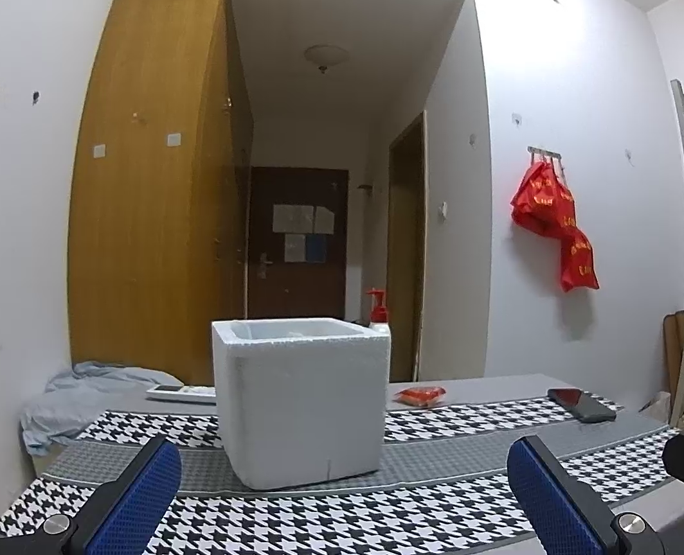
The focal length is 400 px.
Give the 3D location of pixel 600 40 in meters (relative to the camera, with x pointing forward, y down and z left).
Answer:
(1.739, -1.538, -1.570)

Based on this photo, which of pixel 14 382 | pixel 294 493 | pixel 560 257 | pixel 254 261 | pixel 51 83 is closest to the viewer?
pixel 294 493

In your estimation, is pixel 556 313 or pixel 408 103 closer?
pixel 556 313

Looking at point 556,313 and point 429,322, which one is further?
point 429,322

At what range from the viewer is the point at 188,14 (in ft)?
4.954

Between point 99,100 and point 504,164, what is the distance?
6.157 feet

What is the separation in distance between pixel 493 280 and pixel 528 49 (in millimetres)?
1261

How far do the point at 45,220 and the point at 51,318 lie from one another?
407 millimetres

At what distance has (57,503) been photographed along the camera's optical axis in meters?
0.275

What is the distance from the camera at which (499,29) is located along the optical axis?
1630 mm

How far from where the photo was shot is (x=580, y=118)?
170.8 cm

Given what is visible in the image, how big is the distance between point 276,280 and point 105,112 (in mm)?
2813

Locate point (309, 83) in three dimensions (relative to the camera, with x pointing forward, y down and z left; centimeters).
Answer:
(315.0, -170.2, 27.8)

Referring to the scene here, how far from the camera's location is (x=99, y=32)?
140.1 cm

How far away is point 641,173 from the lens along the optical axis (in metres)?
1.788

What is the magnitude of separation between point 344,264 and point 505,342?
8.929 feet

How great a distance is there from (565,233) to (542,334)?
19.02 inches

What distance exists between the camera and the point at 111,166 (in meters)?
1.481

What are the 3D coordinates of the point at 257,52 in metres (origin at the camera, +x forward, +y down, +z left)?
(2.568, -1.698, 0.619)

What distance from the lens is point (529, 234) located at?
165.5cm

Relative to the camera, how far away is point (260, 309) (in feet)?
13.494

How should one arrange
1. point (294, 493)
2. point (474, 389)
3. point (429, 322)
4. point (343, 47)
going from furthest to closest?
point (343, 47) → point (429, 322) → point (474, 389) → point (294, 493)

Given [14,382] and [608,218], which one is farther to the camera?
[608,218]
